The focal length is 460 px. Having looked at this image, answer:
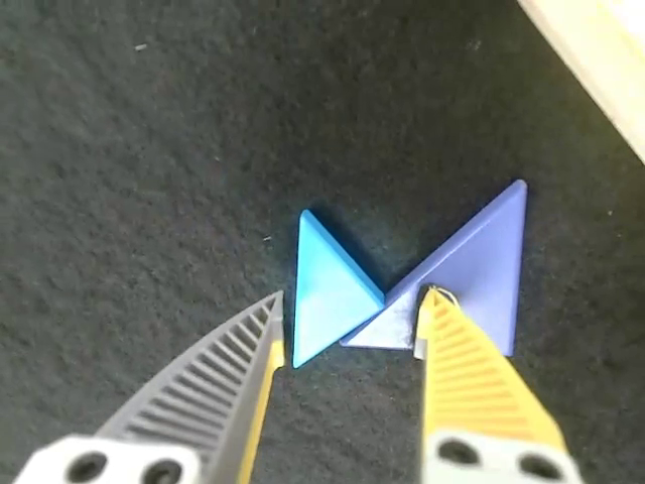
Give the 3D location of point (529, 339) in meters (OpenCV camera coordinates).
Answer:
(0.057, 0.027, 0.121)

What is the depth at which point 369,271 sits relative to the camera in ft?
0.404

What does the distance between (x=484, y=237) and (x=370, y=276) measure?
3.1 centimetres

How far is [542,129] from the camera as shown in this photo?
10.3cm

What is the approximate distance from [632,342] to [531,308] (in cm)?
2.7

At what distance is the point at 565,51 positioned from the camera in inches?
3.82

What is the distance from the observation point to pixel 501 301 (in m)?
0.117

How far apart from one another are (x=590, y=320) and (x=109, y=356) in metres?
0.139

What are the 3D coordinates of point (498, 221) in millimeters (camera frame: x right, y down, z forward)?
(45, -4, 110)

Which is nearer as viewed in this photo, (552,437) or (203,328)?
(552,437)

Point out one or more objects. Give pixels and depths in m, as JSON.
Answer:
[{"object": "light blue triangle", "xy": [328, 287], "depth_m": 0.120}, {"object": "purple triangle", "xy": [484, 266], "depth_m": 0.114}]

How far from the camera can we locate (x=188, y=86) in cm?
11.6

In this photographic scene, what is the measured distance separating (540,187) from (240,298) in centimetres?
8.3

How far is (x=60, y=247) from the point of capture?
0.455 feet

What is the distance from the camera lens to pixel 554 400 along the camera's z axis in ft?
0.414

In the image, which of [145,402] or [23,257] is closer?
[145,402]

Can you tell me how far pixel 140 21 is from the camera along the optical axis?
0.368ft

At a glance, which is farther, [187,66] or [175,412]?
[187,66]
